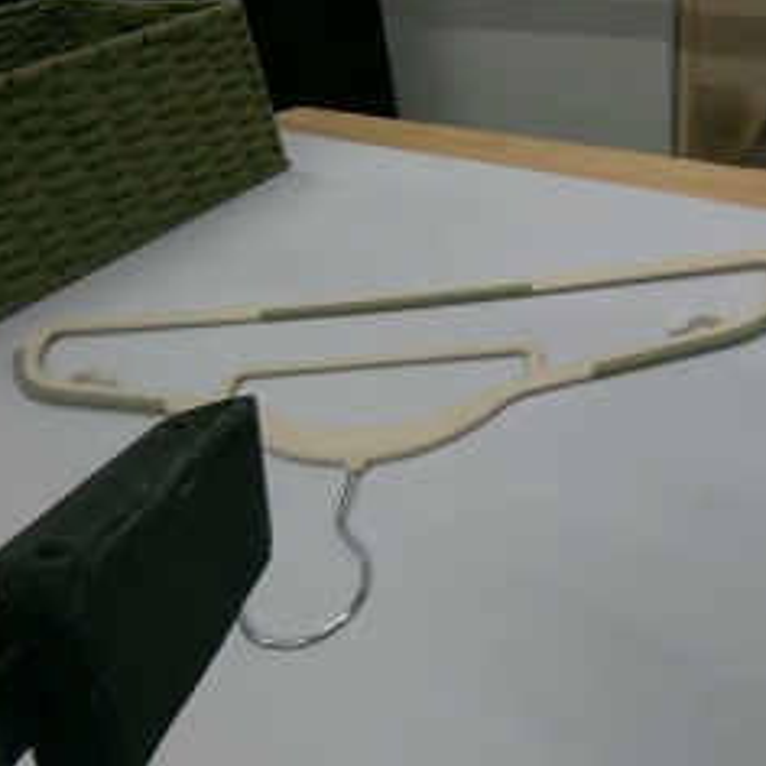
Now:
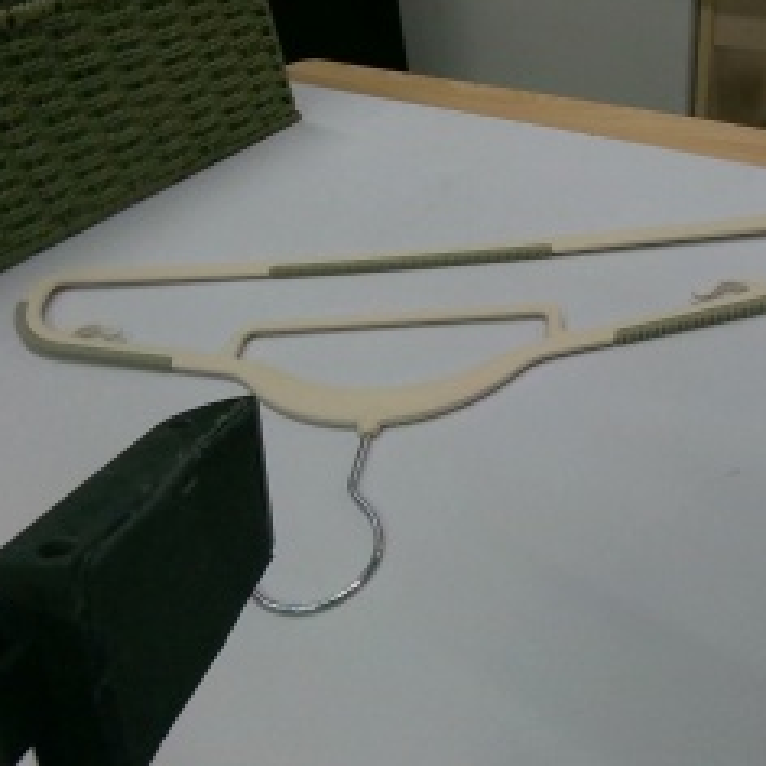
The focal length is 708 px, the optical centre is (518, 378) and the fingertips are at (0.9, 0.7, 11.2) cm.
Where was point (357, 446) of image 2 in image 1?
[344, 483]
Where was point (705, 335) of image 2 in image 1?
[680, 368]
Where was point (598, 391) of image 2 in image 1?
[578, 424]
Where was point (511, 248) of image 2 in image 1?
[492, 287]
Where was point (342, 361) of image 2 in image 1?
[330, 401]
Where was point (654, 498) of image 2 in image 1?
[634, 525]
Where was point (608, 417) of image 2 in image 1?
[588, 448]
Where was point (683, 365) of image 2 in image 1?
[659, 397]
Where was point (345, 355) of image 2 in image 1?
[333, 395]
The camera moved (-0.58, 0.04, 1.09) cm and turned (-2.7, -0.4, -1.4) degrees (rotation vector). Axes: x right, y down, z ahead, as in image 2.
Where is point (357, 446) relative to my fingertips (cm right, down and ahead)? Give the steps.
In image 1: (344, 483)
Lens distortion: small
Without the rotation = (344, 483) rotated by (2.7, 0.4, 1.4) degrees = (348, 445)
Shift in x = 348 - 357 = -9 px, too small to triangulate
Depth ~ 27.4 cm
Right of the camera = (x - centre x) * depth / focal length = (357 - 518) * 27.4 / 708 = -6.2 cm
Down from the camera = (y - centre y) * depth / focal length = (446 - 378) * 27.4 / 708 = 2.6 cm
From the fingertips = (right, down, depth) - fingertips = (-6.2, 2.6, 27.4) - (0.9, 0.7, 11.2) = (-7.1, 1.9, 16.2) cm
Between the fingers? no
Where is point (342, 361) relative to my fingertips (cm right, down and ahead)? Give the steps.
In image 1: (330, 401)
Lens distortion: small
Without the rotation = (330, 401) rotated by (2.7, 0.4, 1.4) degrees = (335, 363)
Shift in x = 335 - 342 = -7 px, too small to triangulate
Depth ~ 31.4 cm
Right of the camera = (x - centre x) * depth / focal length = (342 - 518) * 31.4 / 708 = -7.8 cm
Down from the camera = (y - centre y) * depth / focal length = (361 - 378) * 31.4 / 708 = -0.8 cm
From the fingertips = (right, down, depth) - fingertips = (-7.8, -0.8, 31.4) - (0.9, 0.7, 11.2) = (-8.7, -1.5, 20.2) cm
Between the fingers? no
